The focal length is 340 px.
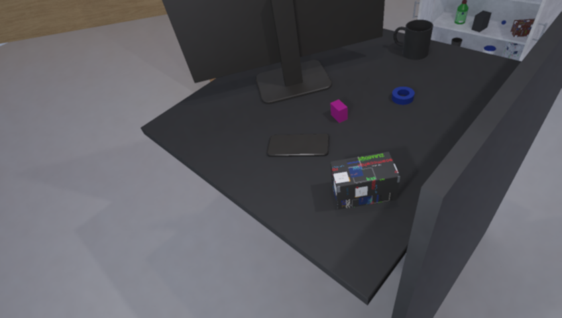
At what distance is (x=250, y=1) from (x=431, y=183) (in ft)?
2.473

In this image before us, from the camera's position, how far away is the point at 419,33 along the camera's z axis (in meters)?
1.008

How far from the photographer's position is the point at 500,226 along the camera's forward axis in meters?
1.534

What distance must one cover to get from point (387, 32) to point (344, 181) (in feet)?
2.498

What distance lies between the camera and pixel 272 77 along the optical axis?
1.109 meters

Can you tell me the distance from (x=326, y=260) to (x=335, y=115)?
418mm

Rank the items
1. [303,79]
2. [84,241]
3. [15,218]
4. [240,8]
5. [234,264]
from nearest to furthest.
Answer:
1. [240,8]
2. [303,79]
3. [234,264]
4. [84,241]
5. [15,218]

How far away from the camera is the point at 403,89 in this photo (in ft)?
3.122

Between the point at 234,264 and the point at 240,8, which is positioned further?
the point at 234,264

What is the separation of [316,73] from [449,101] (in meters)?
0.394

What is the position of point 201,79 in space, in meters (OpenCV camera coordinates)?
(-0.235, -0.237, 1.013)

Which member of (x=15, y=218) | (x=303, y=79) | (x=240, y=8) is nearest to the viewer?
(x=240, y=8)

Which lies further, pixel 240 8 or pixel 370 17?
pixel 370 17

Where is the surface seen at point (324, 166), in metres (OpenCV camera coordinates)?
(0.105, 0.018, 0.825)

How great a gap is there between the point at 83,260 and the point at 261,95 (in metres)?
1.378

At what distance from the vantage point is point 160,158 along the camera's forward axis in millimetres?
2196

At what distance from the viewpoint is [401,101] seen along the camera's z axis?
929 millimetres

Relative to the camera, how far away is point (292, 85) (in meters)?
1.061

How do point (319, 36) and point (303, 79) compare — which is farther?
point (303, 79)

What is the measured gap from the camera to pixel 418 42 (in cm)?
102.8

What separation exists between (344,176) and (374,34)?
0.551 metres

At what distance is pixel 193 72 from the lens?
39.09 inches

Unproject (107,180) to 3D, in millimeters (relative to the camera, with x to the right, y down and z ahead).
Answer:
(-1080, 134, 2130)
